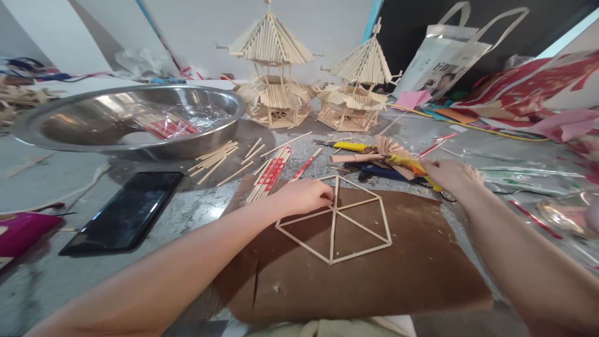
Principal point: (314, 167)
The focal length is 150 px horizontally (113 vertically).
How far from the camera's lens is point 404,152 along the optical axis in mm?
393

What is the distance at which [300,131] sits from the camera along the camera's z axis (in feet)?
1.50

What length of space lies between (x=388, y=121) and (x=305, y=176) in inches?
18.21

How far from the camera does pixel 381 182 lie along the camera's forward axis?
33.3 centimetres

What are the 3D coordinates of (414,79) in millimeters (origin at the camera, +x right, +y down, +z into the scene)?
(431, -502, 641)

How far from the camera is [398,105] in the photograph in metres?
0.66

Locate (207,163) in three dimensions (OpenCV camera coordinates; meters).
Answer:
(-0.232, -0.012, 0.322)

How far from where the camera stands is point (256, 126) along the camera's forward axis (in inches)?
17.65

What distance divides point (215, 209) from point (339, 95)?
464 mm

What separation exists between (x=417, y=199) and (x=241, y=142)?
44.3cm

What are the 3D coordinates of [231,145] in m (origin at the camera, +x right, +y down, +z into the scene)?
(-0.208, -0.072, 0.370)

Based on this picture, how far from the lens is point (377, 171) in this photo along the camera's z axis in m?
0.34

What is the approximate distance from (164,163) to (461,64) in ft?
3.29

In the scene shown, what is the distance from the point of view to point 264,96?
1.177ft

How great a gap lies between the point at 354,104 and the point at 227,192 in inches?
16.18

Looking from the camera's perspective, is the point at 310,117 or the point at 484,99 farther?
the point at 484,99

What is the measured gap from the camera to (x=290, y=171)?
13.16 inches

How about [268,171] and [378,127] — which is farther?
[378,127]

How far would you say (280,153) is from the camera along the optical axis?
0.37m

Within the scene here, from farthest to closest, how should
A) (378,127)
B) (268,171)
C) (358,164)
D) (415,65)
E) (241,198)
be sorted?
(415,65) > (378,127) > (358,164) > (268,171) > (241,198)

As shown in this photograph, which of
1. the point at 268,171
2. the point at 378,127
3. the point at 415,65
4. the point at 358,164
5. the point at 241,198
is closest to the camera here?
the point at 241,198

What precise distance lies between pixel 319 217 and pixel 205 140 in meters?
0.32
